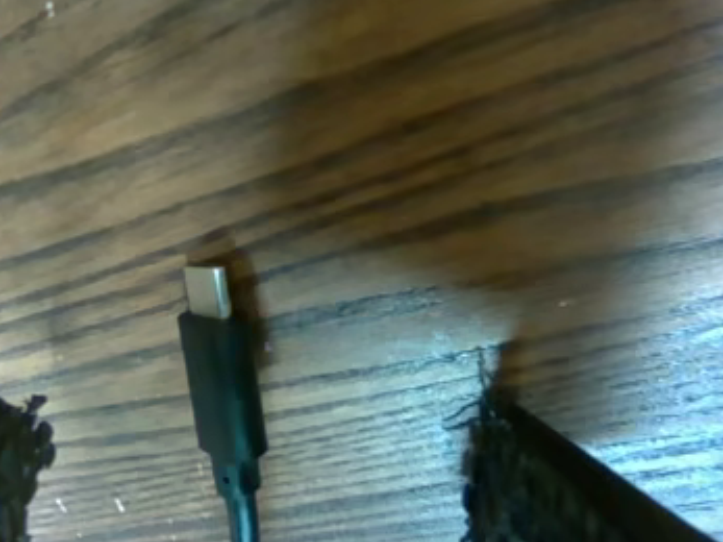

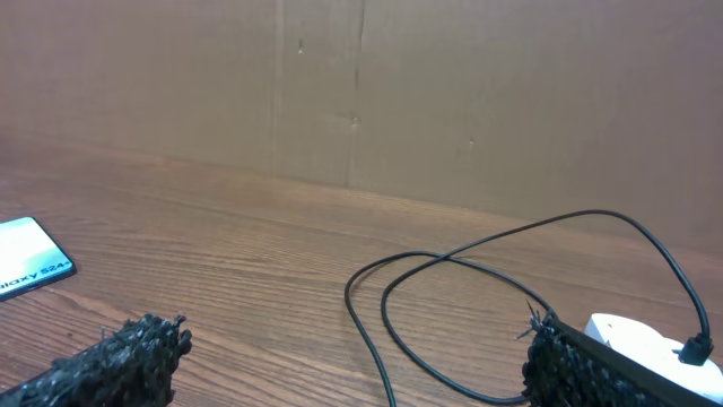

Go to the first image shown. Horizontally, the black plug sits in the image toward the left.
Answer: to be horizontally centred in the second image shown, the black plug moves left.
